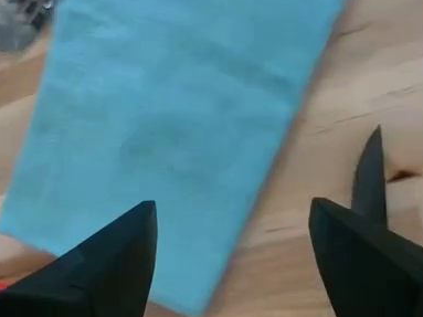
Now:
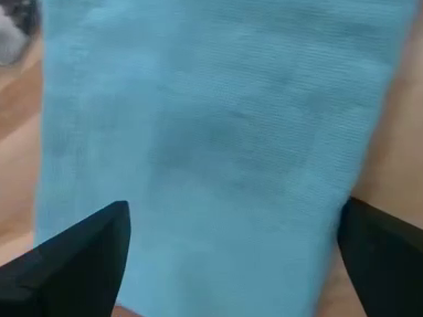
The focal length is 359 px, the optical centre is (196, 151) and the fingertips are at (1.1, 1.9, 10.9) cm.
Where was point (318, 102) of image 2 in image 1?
[246, 125]
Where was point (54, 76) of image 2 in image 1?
[55, 71]
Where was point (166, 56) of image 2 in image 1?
[149, 73]
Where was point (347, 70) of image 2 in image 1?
[270, 106]
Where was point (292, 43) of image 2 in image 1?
[239, 81]
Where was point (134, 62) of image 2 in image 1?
[123, 72]
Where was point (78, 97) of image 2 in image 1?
[72, 91]
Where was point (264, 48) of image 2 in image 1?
[220, 81]
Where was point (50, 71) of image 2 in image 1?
[52, 66]
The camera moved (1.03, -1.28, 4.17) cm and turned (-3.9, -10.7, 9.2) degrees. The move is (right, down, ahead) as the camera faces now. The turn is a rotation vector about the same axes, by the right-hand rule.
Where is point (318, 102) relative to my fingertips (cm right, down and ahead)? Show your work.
Match in image 1: (246, 125)
Lens distortion: small
With the camera's turn undone = (246, 125) rotated by (3.9, 10.7, -9.2) degrees = (310, 85)
Disparity in y = 85 − 102 = -17 px
Pixels from centre = 85 − 151 = -66 px
Depth = (focal length × move down − pixels from centre × move ahead) / disparity = (359 × (-1.28) − (-66) × 4.17) / (-17) = (-459.52 − (-275.22)) / (-17) = -184.3 / (-17) = 10.8 cm
Right of the camera = (x − centre x) × depth / focal length = (318 − 196) × 10.8 / 359 = 3.7 cm
Down from the camera = (y − centre y) × depth / focal length = (102 − 151) × 10.8 / 359 = -1.5 cm
From the fingertips = (right, down, depth) − fingertips = (3.7, -1.5, 10.8) − (1.1, 1.9, 10.9) = (2.6, -3.4, -0.1) cm
Would the fingertips close on that exact spot? no
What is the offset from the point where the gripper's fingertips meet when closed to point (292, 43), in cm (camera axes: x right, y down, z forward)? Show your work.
Match in image 1: (239, 81)
Lens distortion: small
With the camera's turn undone = (239, 81) rotated by (3.9, 10.7, -9.2) degrees = (296, 40)
Disparity in x = 296 − 292 = 4 px, too small to triangulate
Depth by eye ≈ 10.0 cm
Right of the camera = (x − centre x) × depth / focal length = (292 − 196) × 10.0 / 359 = 2.7 cm
Down from the camera = (y − centre y) × depth / focal length = (43 − 151) × 10.0 / 359 = -3.0 cm
From the fingertips = (right, down, depth) − fingertips = (2.7, -3.0, 10.0) − (1.1, 1.9, 10.9) = (1.6, -4.9, -0.9) cm
Would the fingertips close on that exact spot? no
